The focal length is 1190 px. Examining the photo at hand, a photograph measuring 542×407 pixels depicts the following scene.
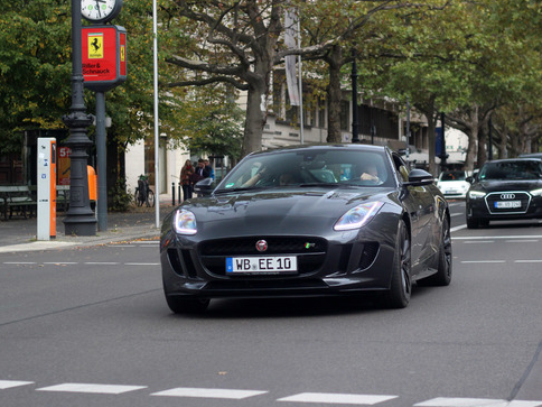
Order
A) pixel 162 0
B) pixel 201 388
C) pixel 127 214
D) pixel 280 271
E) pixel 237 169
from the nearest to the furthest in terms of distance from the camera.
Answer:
pixel 201 388 → pixel 280 271 → pixel 237 169 → pixel 162 0 → pixel 127 214

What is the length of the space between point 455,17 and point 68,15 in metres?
13.5

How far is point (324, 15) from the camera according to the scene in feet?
120

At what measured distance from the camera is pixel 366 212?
31.7ft

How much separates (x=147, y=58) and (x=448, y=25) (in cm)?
1110

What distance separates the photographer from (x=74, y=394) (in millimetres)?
6499

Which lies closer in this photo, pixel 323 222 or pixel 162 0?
pixel 323 222

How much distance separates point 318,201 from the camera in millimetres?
9786

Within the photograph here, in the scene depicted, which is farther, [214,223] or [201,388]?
[214,223]

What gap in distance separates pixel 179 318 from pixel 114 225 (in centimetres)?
2065

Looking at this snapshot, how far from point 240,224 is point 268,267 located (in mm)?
411

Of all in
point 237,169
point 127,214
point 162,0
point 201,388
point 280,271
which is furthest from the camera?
point 127,214

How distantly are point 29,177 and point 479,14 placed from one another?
52.9 feet

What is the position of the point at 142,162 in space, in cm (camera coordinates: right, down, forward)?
(-639, -206, 5947)

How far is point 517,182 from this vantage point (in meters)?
25.3

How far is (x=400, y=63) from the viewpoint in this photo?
176 ft

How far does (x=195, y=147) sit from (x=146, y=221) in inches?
814

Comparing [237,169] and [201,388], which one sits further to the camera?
[237,169]

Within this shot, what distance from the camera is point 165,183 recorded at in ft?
206

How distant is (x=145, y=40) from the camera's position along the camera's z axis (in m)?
32.1

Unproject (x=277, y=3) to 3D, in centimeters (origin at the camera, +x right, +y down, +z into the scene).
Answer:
(18, -570, 3411)

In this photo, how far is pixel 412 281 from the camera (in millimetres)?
11294

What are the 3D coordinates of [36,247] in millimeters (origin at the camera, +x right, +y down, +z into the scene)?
(-4328, 806, 22049)
